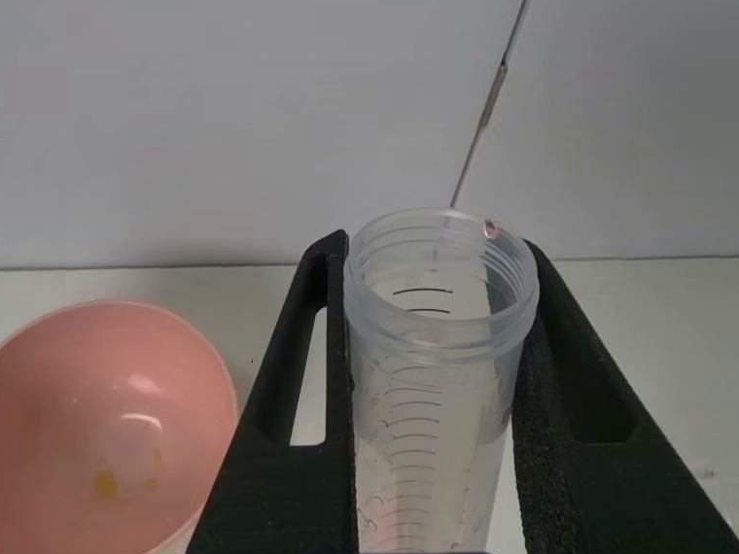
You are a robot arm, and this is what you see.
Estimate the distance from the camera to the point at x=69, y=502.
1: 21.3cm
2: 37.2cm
2

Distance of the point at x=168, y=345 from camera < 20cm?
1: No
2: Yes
1

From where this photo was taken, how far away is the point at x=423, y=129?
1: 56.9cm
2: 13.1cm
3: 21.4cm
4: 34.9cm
4

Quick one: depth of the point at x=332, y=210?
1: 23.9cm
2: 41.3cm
2

